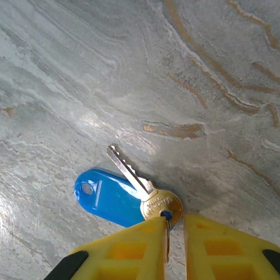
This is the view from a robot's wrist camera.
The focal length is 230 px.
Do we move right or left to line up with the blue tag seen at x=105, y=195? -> left
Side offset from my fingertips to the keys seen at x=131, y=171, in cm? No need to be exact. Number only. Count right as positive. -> -2
